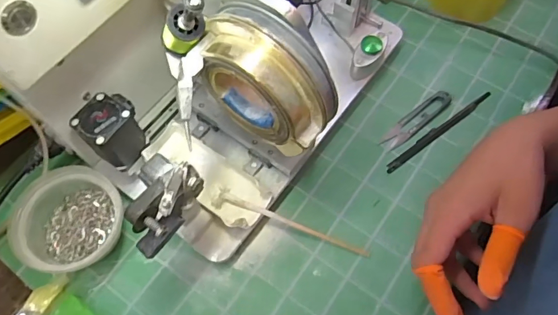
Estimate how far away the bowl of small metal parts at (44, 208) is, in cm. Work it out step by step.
Opposite edges: (8, 219), (123, 219)
Real size parallel to the image plane ≈ 11.2 cm
Size in pixels = 123 - 8 = 115 px
Focal length ≈ 430 px
Depth = focal length · real size / size in pixels = 430 · 11.2 / 115 = 41.9 cm
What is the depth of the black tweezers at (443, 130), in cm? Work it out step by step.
Opposite edges: (387, 169), (490, 92)
Real size parallel to the image plane ≈ 14.4 cm
Size in pixels = √((490 - 387)² + (169 - 92)²) = 129 px
Depth = focal length · real size / size in pixels = 430 · 14.4 / 129 = 48.0 cm
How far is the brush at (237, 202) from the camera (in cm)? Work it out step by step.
Opposite edges: (212, 199), (366, 251)
Real size parallel to the image plane ≈ 16.0 cm
Size in pixels = √((366 - 212)² + (251 - 199)²) = 163 px
Depth = focal length · real size / size in pixels = 430 · 16.0 / 163 = 42.2 cm
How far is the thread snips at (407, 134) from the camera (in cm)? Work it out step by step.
Opposite edges: (382, 144), (445, 91)
Real size parallel to the image plane ≈ 9.2 cm
Size in pixels = √((445 - 382)² + (144 - 91)²) = 82 px
Depth = focal length · real size / size in pixels = 430 · 9.2 / 82 = 48.2 cm
